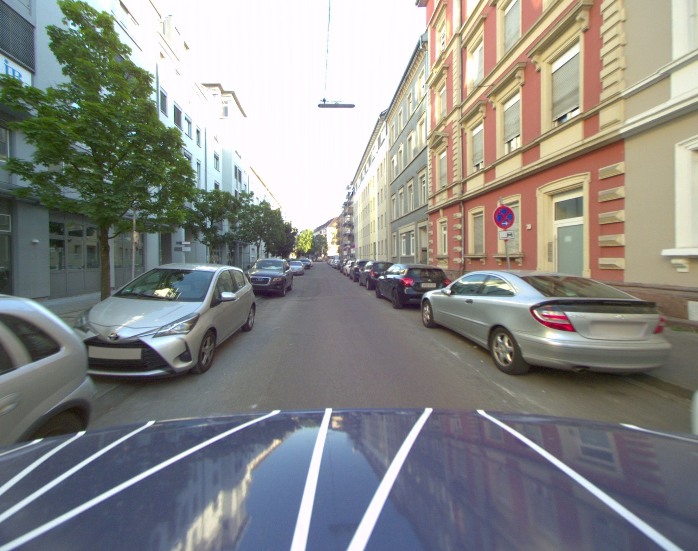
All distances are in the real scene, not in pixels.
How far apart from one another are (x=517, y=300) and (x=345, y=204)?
56.7m

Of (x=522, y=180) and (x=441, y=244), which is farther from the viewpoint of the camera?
(x=441, y=244)

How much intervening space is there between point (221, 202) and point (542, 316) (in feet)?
46.7

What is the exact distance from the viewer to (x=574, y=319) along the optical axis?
3881 mm

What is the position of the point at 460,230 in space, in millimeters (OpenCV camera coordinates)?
(5190, -2165, 14237)

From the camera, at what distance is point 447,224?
50.7 feet

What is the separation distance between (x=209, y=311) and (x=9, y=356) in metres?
2.71

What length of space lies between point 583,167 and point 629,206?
1.61 metres

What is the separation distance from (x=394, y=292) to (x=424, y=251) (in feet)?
37.6

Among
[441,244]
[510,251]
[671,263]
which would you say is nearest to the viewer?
[671,263]

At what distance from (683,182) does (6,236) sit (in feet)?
57.3

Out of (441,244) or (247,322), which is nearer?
(247,322)

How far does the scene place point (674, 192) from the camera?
597 centimetres

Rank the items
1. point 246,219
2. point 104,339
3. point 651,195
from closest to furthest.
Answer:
1. point 104,339
2. point 651,195
3. point 246,219

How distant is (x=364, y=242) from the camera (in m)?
45.3

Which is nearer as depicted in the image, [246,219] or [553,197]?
[553,197]

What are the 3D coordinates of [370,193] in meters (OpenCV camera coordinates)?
(2.66, -10.94, 38.76)

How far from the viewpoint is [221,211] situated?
619 inches

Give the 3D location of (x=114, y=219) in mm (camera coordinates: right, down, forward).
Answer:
(-5207, -1241, 6147)

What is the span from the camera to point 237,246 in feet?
106

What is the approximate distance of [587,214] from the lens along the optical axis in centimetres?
777

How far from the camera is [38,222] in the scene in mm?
9610

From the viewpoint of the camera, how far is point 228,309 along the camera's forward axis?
4617 millimetres
